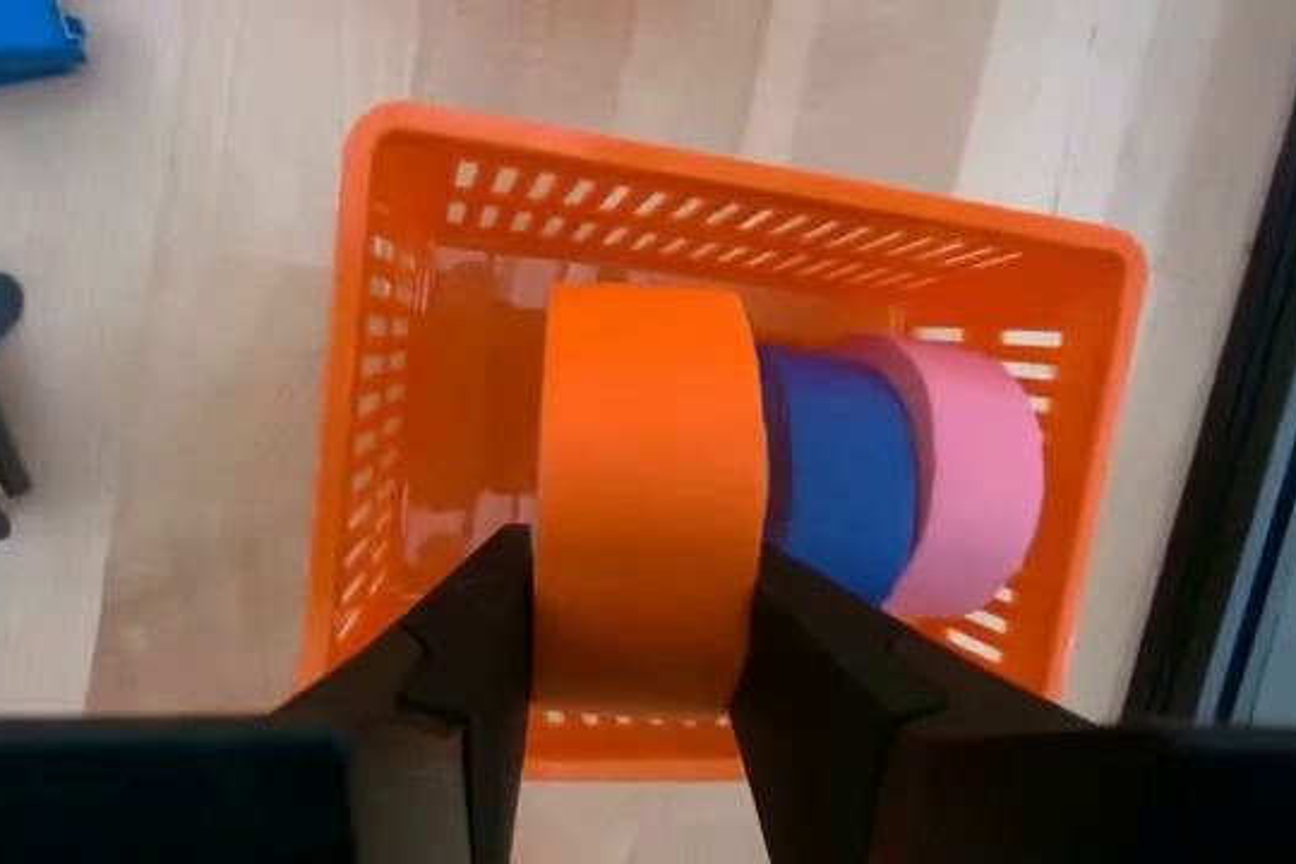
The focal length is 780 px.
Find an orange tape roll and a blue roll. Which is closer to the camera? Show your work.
Orange tape roll: pixel (649, 490), depth ~ 8.3 cm
Blue roll: pixel (831, 490), depth ~ 13.7 cm
Comparison: 8.3 < 13.7
Closer to the camera: orange tape roll
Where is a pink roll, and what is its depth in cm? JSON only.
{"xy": [970, 469], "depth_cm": 14.2}
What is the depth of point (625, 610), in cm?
8.4
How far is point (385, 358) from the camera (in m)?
0.153
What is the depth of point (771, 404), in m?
0.143
